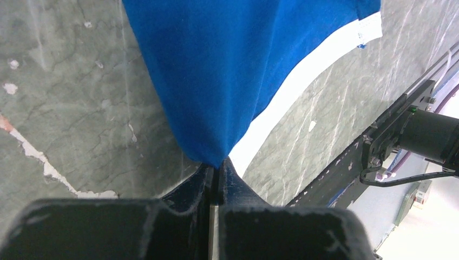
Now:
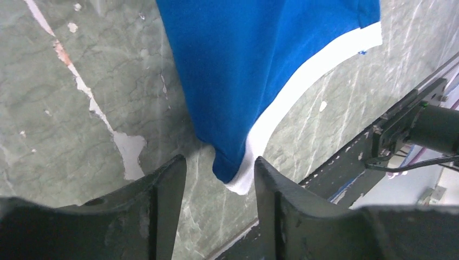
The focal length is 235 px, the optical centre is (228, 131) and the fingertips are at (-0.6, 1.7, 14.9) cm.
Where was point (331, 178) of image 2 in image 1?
[321, 192]
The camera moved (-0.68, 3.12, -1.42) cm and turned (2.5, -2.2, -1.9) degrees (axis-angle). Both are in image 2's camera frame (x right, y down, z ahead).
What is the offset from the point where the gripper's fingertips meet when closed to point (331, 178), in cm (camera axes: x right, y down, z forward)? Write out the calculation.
In image 1: (321, 192)
Lens distortion: small
Without the rotation = (321, 192) rotated by (-2.5, 2.2, 1.9) degrees = (331, 207)
Disparity in y = 207 - 178 = 29 px
Pixels from centre = 207 - 131 = 76 px
Depth = (focal length * move down - pixels from centre * move ahead) / disparity = (235 * 3.12 - 76 * (-1.42)) / 29 = (733.2 - (-107.92)) / 29 = 841.12 / 29 = 29.0 cm
Right of the camera = (x - centre x) * depth / focal length = (331 - 228) * 29.0 / 235 = 12.7 cm
Down from the camera = (y - centre y) * depth / focal length = (178 - 131) * 29.0 / 235 = 5.8 cm
Offset = (right, down, depth) - fingertips = (12.7, 5.8, 29.0) - (-0.6, 1.7, 14.9) = (13.3, 4.1, 14.1) cm
Would closing now pinch that exact spot? no
